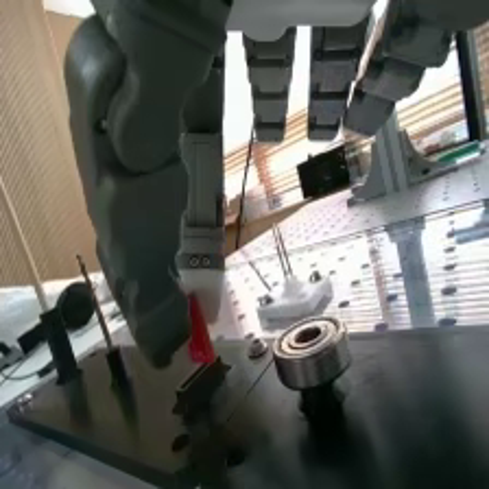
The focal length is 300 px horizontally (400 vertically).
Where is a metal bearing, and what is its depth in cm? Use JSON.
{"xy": [311, 352], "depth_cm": 8.6}
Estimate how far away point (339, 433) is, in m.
0.08
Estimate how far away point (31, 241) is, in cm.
216.5
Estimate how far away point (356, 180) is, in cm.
249.2
